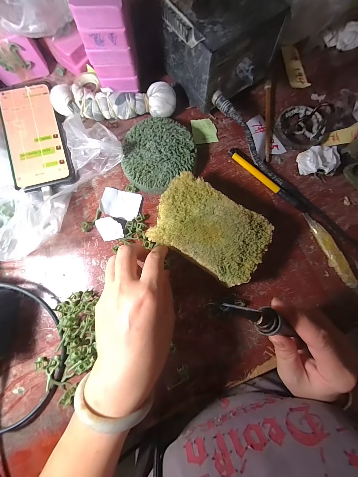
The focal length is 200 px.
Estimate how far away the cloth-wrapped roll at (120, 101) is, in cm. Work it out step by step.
Edge pixels: (51, 103), (176, 100)
Physical size ≈ 17.3 cm
Size in the image = √((176 − 51)² + (103 − 100)²) = 125 px
Distance from the camera = focal length × physical size ÷ size in the image = 200 × 17.3 ÷ 125 = 27.7 cm
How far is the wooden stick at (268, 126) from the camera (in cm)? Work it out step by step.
Edge pixels: (268, 80), (269, 162)
Physical size ≈ 12.2 cm
Size in the image = √((269 − 268)² + (162 − 80)²) = 82 px
Distance from the camera = focal length × physical size ÷ size in the image = 200 × 12.2 ÷ 82 = 29.8 cm
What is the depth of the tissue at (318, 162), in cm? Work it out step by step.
Edge pixels: (295, 161), (340, 160)
Physical size ≈ 6.3 cm
Size in the image = √((340 − 295)² + (161 − 160)²) = 45 px
Distance from the camera = focal length × physical size ÷ size in the image = 200 × 6.3 ÷ 45 = 28.0 cm
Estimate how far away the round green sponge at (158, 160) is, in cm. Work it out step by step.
Edge pixels: (158, 117), (158, 193)
Physical size ≈ 10.6 cm
Size in the image = 193 − 117 = 76 px
Distance from the camera = focal length × physical size ÷ size in the image = 200 × 10.6 ÷ 76 = 27.9 cm
